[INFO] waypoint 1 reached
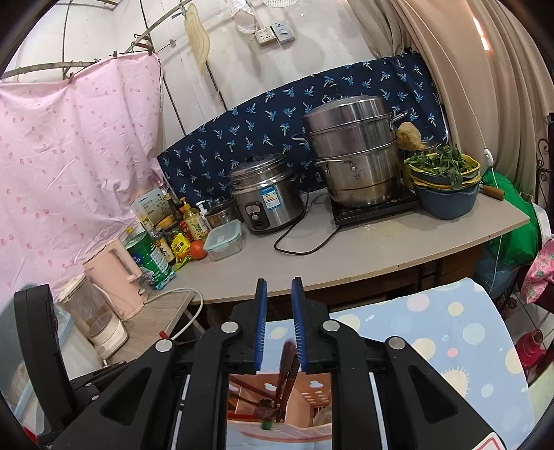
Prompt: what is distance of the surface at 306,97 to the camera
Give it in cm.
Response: 77.3

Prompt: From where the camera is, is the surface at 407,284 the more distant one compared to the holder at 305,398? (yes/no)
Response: yes

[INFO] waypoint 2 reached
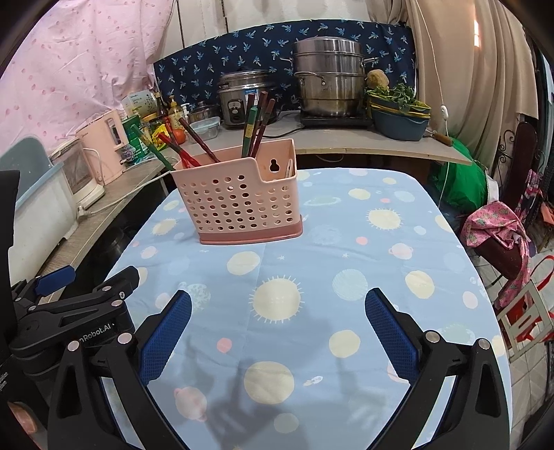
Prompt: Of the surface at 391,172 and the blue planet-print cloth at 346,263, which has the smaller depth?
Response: blue planet-print cloth at 346,263

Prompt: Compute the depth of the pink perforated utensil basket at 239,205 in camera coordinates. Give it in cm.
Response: 30.9

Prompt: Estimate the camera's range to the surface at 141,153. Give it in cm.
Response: 70.7

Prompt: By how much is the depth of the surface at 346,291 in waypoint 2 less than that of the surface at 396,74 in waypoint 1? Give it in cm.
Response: 36.3

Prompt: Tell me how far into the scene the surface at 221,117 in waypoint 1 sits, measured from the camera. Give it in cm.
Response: 86.8

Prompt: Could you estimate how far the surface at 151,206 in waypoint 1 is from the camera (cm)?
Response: 96.3

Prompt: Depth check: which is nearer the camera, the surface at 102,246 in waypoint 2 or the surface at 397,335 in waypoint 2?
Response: surface at 397,335 in waypoint 2

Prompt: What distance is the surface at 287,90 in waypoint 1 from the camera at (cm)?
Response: 77.0

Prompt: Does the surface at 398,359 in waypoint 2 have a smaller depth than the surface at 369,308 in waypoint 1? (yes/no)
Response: yes

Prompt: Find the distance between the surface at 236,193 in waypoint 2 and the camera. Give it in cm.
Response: 29.7

